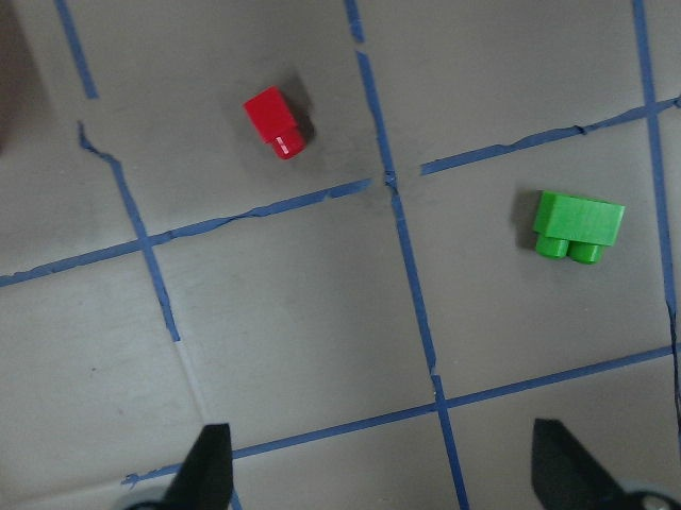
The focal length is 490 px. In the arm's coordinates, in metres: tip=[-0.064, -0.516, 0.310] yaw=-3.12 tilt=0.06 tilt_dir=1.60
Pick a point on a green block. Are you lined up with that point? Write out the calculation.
Green block: pixel (572, 225)
Going straight down, the gripper lands at: (355, 258)
Gap right in the picture ≈ 0.189 m
Gap up in the picture ≈ 0.031 m
Picture right, in the arm's axes = (cos(yaw), sin(yaw)) = (cos(-3.12), sin(-3.12)) = (-1.000, -0.022)
Picture up, in the arm's axes = (-sin(yaw), cos(yaw)) = (0.022, -1.000)
Move = gap right × picture right + gap up × picture up = 0.189 × (-1.000, -0.022) + 0.031 × (0.022, -1.000) = (-0.188, -0.035) m
Target = tip + move = (-0.064, -0.516) + (-0.188, -0.035) = (-0.252, -0.551) m
Distance to move = √((-0.188)² + (-0.035)²) = 0.191 m
Lined up (within 0.02 m)? 0.191 ≥ 0.02, so no
